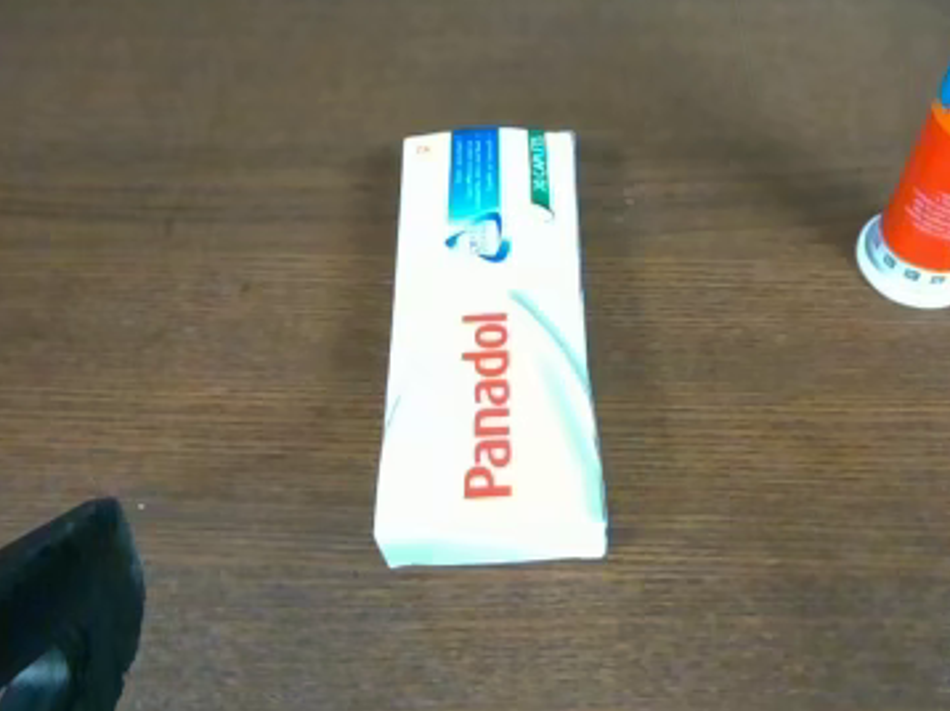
Question: If someone said the camera shows the white cap seen at (916, 287) on the gripper's left, would you disagree or agree?
[A] disagree [B] agree
Answer: A

Question: To grab the white cap seen at (916, 287), should the operator jog the gripper to the right or left, as seen in the camera image?
[A] left [B] right
Answer: B

